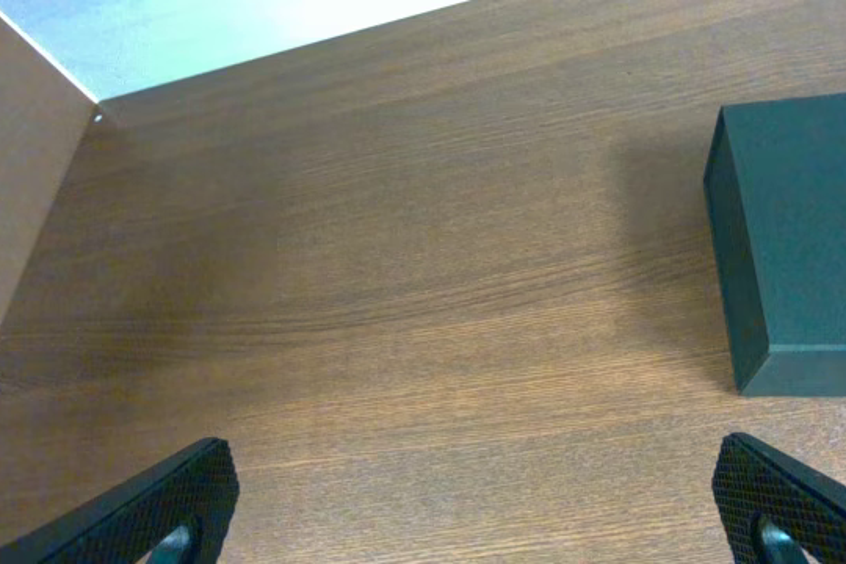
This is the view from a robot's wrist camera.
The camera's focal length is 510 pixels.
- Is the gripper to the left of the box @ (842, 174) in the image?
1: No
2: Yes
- 2: Yes
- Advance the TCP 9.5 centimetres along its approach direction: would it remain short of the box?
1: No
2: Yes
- 2: Yes
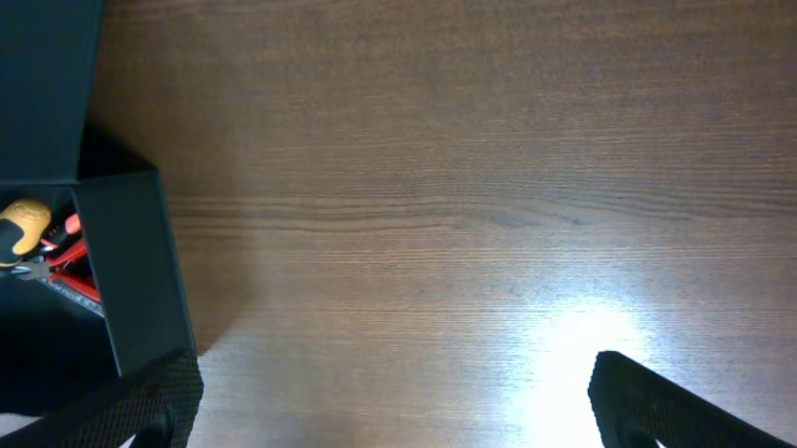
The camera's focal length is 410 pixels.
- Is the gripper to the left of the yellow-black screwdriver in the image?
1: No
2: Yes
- 1: No
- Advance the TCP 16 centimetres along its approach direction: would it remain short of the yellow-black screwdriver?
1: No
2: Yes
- 2: Yes
